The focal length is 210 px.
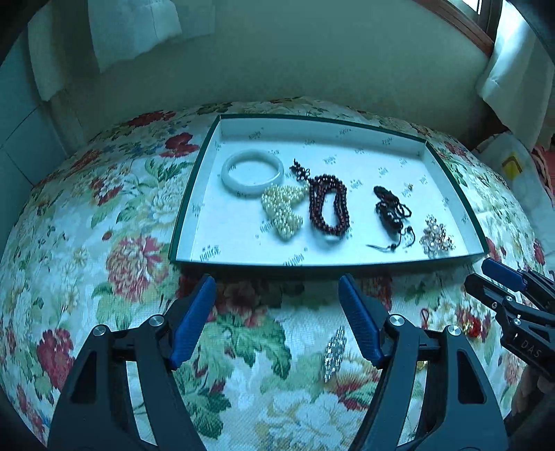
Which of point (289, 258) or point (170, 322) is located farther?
point (289, 258)

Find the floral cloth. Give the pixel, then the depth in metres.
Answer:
[104,243], 0.172 metres

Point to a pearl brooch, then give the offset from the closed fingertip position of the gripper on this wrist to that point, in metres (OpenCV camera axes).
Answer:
(435, 238), offset (0.177, -0.019, 0.060)

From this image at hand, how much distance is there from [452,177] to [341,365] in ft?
0.923

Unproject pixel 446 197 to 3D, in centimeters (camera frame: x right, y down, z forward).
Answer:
(24.7, -3.8, 23.8)

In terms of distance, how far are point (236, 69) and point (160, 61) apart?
17.9cm

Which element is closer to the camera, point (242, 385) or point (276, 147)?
point (242, 385)

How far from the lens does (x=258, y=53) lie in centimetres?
35.3

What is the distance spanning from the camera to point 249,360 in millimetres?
132

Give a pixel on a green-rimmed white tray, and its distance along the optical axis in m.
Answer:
(194, 205), 0.190 m

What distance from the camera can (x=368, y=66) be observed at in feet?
1.251

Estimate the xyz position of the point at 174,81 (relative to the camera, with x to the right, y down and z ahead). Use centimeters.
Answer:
(-23.4, -32.3, 36.4)

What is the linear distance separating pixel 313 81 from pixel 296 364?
0.528 m

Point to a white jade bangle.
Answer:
(252, 171)

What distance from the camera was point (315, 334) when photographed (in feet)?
0.478

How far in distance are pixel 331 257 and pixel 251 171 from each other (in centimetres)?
13.0

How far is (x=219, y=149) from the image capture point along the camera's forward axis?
263 millimetres

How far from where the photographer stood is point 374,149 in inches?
11.37

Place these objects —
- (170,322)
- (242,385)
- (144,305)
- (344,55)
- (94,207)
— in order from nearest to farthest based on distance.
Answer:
1. (170,322)
2. (242,385)
3. (144,305)
4. (94,207)
5. (344,55)

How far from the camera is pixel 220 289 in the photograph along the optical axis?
16.2 cm

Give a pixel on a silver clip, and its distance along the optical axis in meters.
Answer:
(334,352), 0.137 meters

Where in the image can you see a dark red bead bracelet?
[328, 206]

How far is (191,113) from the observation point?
1.201 ft
